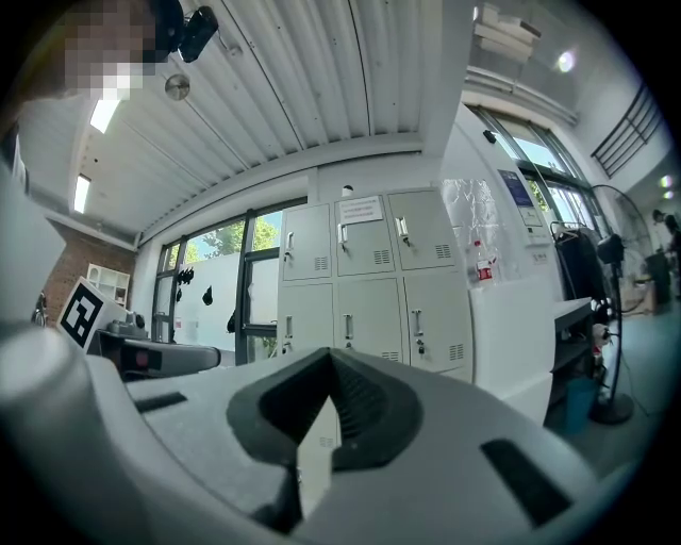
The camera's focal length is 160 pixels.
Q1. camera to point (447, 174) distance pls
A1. 1200mm.

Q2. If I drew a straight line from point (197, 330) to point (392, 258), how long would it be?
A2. 1818mm.

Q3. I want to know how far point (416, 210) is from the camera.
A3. 734mm.

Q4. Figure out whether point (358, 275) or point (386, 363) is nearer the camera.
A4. Point (386, 363).

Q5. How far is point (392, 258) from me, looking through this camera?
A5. 711mm.

